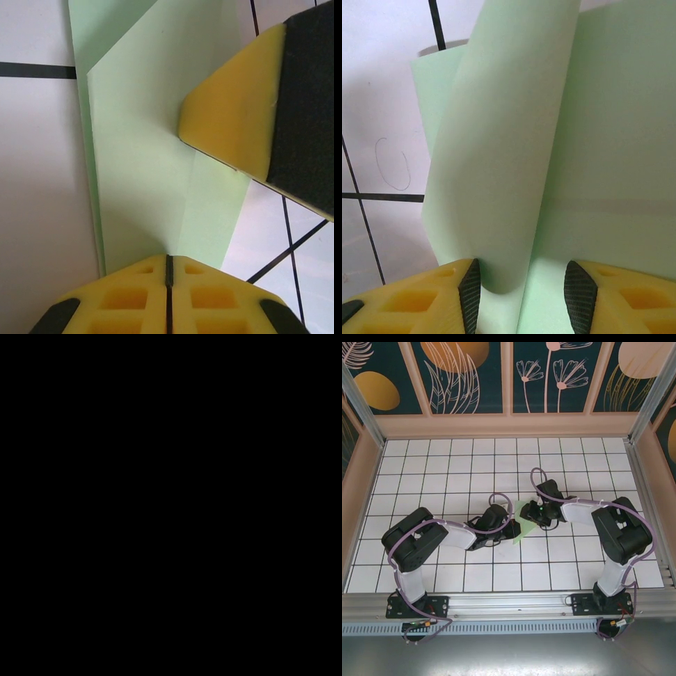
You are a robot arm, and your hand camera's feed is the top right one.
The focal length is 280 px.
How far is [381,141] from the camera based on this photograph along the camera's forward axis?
13.9 centimetres

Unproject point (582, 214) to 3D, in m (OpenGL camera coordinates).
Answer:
(0.022, -0.014, -0.081)

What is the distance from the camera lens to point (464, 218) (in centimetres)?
11.0

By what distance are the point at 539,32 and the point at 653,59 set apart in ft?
0.101

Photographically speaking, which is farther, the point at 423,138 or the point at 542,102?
the point at 423,138

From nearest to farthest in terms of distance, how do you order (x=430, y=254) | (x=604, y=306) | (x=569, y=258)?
(x=604, y=306)
(x=569, y=258)
(x=430, y=254)

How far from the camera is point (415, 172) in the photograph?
127mm

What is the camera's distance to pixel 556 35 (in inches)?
2.84

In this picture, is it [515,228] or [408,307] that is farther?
[515,228]

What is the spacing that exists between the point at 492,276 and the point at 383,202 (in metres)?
0.080

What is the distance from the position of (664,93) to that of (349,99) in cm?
14.8

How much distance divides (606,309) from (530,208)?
0.040m

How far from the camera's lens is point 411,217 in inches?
5.50

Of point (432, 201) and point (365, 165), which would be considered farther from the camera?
point (365, 165)

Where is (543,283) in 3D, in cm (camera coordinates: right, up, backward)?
(1.2, -4.2, -9.8)

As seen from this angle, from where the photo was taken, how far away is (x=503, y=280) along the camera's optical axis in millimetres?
107

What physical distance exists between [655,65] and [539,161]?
4.1 centimetres

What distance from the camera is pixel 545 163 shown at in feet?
0.278

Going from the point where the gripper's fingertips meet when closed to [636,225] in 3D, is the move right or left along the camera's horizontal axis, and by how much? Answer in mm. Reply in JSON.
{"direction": "right", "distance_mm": 28}

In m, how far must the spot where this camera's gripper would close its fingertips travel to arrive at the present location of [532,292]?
0.015

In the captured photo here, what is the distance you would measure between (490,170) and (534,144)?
20mm

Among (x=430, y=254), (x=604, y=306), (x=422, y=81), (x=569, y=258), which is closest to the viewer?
(x=604, y=306)

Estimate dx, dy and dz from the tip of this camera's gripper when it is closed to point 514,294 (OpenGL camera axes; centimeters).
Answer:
(-0.4, -1.4, -1.4)

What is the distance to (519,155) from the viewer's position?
0.291 feet

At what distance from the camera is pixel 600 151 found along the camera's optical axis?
0.074 meters

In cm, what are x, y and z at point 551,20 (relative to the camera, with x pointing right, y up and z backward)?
(1.1, 3.9, -7.2)

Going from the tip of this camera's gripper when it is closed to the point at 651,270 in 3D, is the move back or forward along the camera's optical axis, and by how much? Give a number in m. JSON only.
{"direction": "back", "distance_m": 0.020}
